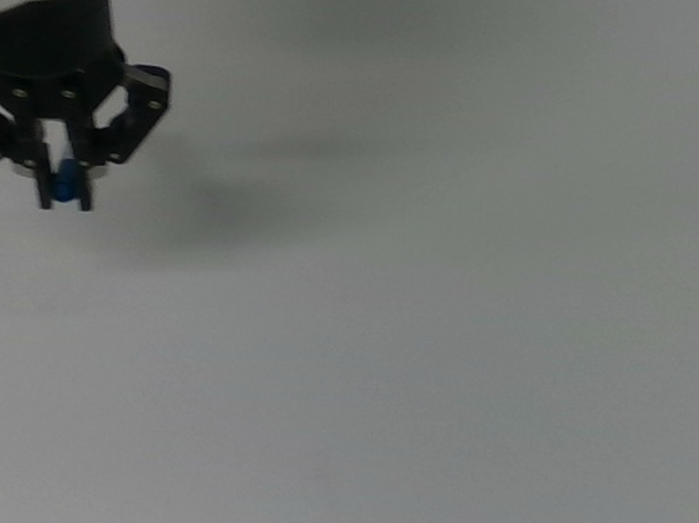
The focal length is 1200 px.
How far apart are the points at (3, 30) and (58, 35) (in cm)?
2.6
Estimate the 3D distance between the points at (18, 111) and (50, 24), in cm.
8.2
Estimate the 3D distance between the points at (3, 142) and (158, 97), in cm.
9.9
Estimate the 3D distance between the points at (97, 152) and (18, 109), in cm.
5.8
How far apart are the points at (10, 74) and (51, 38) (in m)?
0.033
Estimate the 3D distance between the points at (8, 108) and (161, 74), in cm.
8.4
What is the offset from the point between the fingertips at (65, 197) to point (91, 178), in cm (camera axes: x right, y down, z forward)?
2.0, -1.1, -2.0
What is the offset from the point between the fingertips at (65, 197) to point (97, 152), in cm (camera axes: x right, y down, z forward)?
2.8, -2.6, -3.6
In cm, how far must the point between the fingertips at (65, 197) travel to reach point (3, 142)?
6.1
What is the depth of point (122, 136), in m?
0.675
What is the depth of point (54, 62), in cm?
60.2
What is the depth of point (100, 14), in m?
0.608
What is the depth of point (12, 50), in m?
0.593
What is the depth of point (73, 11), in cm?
58.8
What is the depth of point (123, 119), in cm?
69.2
